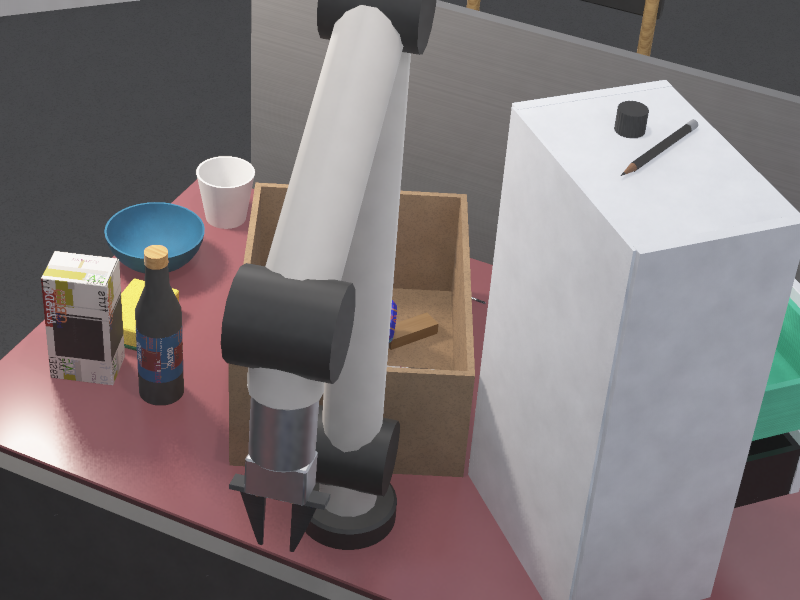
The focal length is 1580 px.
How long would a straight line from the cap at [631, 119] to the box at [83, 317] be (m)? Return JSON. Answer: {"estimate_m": 0.80}
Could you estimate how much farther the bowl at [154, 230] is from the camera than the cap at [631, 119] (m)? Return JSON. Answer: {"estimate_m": 0.74}
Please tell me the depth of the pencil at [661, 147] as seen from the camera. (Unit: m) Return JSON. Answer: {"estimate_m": 1.63}
